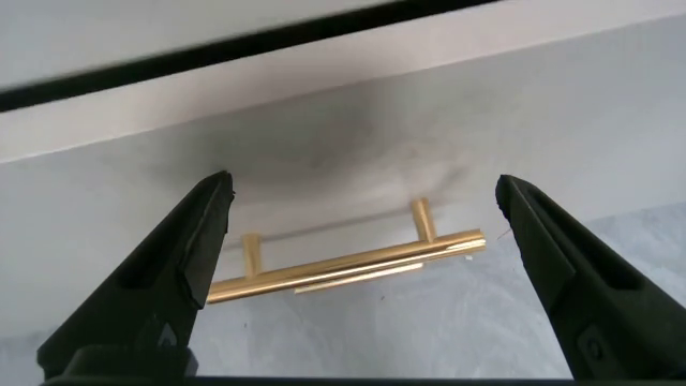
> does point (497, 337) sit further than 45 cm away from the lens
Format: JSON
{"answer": true}
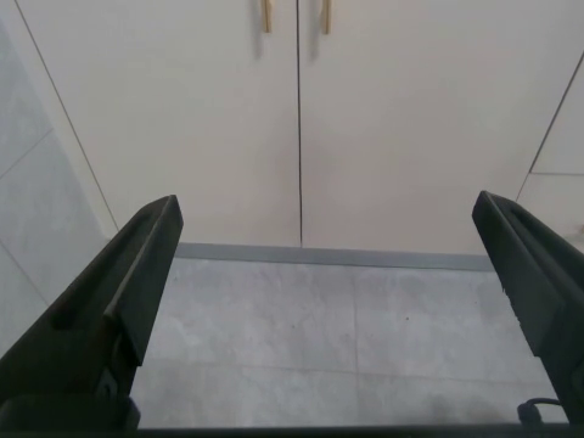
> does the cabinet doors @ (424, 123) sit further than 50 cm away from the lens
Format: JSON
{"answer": true}
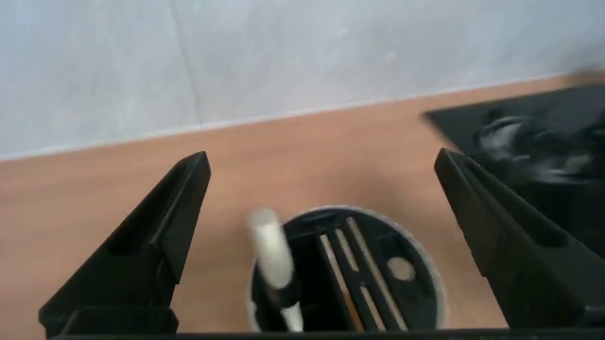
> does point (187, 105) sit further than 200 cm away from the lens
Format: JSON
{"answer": false}
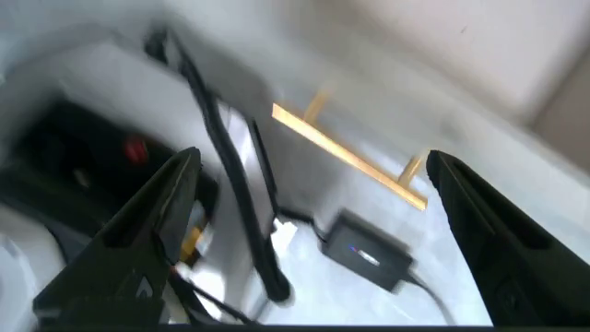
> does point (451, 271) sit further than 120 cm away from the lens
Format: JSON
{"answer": false}
